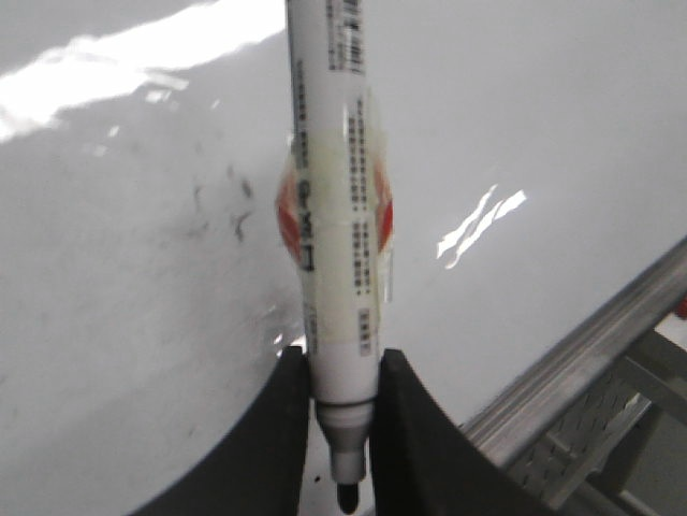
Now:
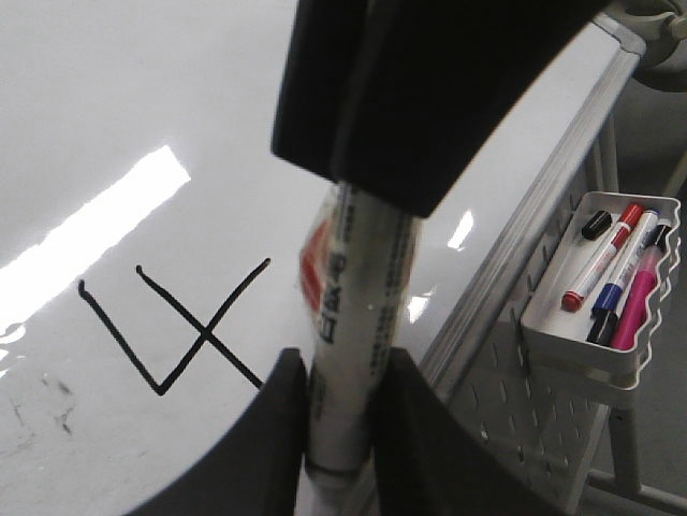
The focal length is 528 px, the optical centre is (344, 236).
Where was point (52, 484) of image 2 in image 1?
[212, 284]
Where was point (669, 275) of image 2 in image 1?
out of view
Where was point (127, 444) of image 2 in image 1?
[292, 275]
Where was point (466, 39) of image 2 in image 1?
moved
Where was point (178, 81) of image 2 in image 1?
out of view
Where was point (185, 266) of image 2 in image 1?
[395, 109]
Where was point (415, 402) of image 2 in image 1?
on the gripper
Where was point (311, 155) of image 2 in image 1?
moved
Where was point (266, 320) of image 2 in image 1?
[458, 206]
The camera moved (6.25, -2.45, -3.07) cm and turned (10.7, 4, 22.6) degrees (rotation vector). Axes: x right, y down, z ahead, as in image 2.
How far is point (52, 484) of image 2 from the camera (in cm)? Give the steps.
Same point in image 1: (212, 284)
Lens distortion: small
With the camera's turn undone = (212, 284) rotated by (-10.7, -4, -22.6) degrees = (217, 444)
Parallax in x = 217 - 52 = 165 px
Pixels from centre = 217 - 344 = -127 px
Depth = (focal length * move right - pixels from centre * move ahead) / parallax = (528 * 6.25 - (-127) * (-3.07)) / 165 = (3300 - 389.89) / 165 = 2910.11 / 165 = 17.6 cm
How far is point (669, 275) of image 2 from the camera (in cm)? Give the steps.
Same point in image 1: out of view, so can't triangulate
Estimated depth ≈ 49.5 cm
